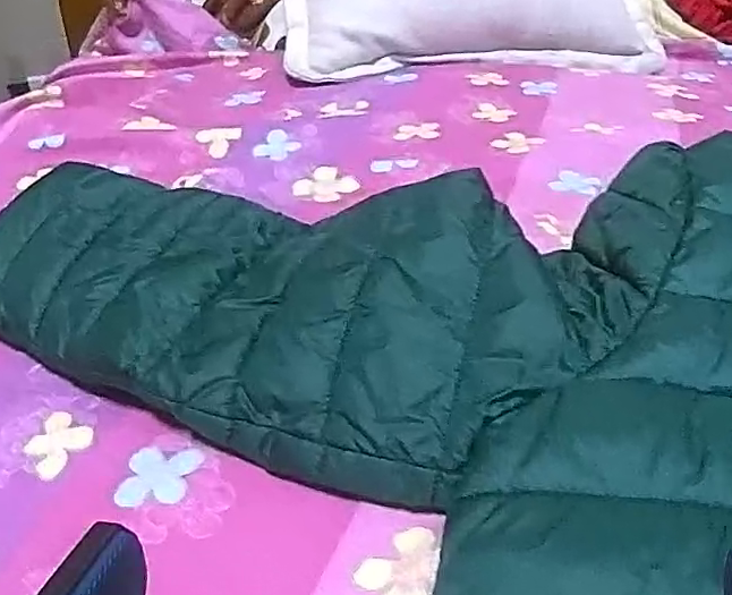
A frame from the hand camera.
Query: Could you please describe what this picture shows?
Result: A dark green quilted jacket is spread out on a pink and purple floral sheet, with a white pillow behind it and dark gripper tips visible at the bottom edge.
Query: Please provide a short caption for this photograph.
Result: Green quilted jacket on a floral bedsheet
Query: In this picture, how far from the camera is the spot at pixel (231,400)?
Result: 0.294 m
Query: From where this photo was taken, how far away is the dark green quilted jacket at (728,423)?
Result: 0.229 m
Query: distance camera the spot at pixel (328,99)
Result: 0.650 m
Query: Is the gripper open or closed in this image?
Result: The gripper is open.
